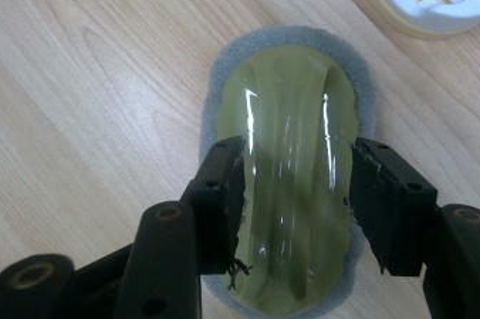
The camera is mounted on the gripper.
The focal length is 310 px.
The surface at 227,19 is 0.0 centimeters above the table.
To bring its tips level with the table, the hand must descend 4.9 centimeters.
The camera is 16.1 centimeters above the table.
